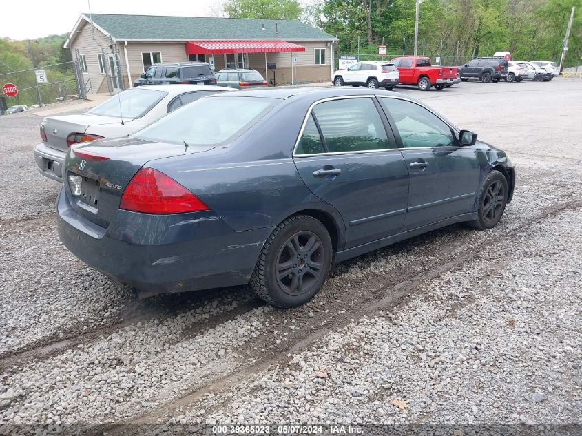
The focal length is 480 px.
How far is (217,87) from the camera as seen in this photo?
7.69m

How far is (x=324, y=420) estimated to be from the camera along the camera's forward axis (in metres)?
2.53

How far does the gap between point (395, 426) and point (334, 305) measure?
4.30 ft

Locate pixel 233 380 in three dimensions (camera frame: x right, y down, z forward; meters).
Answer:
(-0.34, 0.96, 2.85)

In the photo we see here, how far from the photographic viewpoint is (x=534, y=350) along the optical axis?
10.3ft

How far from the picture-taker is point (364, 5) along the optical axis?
53375 mm

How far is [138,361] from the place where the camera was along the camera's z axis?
300 centimetres

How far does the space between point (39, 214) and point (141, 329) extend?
3451 mm

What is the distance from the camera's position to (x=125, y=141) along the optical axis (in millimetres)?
3680

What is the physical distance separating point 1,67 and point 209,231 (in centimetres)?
7661

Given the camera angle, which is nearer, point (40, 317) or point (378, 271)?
point (40, 317)

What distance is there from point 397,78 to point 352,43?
1161 inches

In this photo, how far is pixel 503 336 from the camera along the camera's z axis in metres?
3.29

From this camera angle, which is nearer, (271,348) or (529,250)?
(271,348)

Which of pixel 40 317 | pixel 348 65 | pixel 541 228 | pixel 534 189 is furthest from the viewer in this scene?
pixel 348 65

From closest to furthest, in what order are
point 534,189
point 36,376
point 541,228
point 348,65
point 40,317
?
point 36,376, point 40,317, point 541,228, point 534,189, point 348,65

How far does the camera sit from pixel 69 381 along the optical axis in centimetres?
281

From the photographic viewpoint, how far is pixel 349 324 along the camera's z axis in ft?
11.3

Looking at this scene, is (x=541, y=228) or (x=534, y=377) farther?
(x=541, y=228)

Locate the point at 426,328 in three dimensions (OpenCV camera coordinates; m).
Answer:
(0.96, 0.78, 3.41)

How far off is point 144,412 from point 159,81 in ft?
64.6

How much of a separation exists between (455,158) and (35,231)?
4559 mm

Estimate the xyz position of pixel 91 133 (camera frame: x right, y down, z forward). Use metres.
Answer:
(-2.44, -1.04, 5.89)
